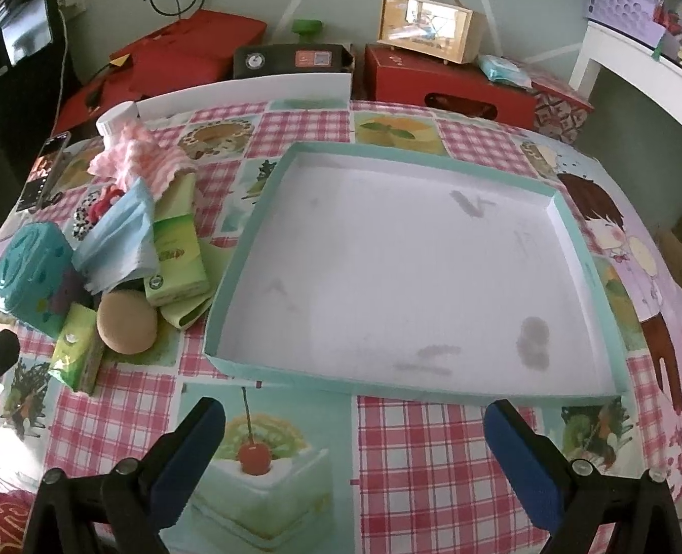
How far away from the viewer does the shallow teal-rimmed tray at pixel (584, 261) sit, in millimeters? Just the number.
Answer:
224
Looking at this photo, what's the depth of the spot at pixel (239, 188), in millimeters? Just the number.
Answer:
300
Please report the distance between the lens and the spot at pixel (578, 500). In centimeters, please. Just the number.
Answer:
4.1
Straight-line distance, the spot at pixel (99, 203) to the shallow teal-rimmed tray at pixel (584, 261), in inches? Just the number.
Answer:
17.5
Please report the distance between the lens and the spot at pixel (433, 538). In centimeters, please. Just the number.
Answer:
12.3
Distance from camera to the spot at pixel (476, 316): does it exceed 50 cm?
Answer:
No.
